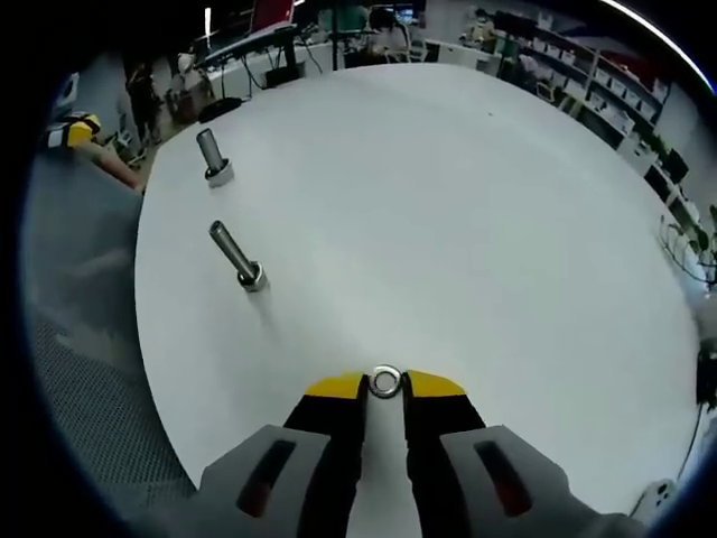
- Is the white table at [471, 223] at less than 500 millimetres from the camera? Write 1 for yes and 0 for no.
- 1
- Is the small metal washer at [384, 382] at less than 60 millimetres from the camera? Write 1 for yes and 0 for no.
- 0
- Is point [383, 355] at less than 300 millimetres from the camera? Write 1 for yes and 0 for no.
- 1
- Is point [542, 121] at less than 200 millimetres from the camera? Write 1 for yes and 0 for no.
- 0
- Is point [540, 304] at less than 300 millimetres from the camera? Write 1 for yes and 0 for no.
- 1
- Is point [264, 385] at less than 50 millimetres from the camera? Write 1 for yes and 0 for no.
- 0
